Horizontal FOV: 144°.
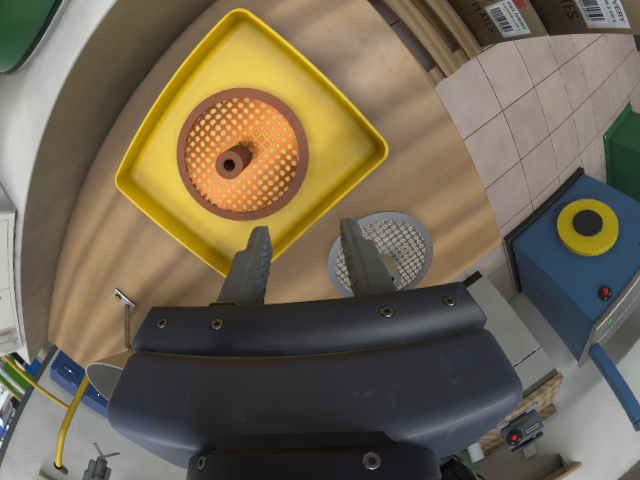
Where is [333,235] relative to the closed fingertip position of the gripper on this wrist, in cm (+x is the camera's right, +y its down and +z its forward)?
(2.3, -0.2, 9.0)

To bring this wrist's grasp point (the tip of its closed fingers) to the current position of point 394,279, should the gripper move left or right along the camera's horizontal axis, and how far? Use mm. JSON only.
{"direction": "right", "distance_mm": 83}

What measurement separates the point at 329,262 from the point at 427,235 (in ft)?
0.358

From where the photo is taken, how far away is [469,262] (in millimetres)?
283

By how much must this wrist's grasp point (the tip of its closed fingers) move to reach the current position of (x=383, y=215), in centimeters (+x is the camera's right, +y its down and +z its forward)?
(7.1, -2.1, 7.9)

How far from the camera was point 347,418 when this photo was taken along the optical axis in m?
0.043

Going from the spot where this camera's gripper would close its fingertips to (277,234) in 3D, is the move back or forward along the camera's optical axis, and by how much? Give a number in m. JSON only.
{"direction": "forward", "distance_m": 0.082}

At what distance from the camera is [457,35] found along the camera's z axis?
0.655 metres

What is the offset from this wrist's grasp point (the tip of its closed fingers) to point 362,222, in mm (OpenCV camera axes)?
(51, -14, 81)

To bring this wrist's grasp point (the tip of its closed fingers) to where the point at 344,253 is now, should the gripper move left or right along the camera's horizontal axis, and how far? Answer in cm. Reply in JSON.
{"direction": "right", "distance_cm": 2.3}

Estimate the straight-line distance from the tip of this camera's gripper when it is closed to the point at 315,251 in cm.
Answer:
9.9

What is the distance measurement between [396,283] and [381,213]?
7.1cm

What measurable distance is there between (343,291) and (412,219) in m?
0.111

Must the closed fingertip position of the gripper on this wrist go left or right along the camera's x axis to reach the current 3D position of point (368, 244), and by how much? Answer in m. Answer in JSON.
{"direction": "right", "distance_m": 0.034}

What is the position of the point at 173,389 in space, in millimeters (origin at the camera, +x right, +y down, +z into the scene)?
(-36, 37, 48)

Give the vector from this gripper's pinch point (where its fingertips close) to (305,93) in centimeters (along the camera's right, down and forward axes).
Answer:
(-0.2, -11.7, 2.1)

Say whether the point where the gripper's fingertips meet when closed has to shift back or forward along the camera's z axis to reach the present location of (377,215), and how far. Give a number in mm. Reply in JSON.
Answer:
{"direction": "forward", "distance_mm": 79}

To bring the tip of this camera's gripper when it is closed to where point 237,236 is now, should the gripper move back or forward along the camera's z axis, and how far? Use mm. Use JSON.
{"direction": "forward", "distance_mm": 81}

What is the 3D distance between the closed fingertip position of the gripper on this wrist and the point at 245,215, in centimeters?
9.2

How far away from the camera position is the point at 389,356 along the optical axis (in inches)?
2.20
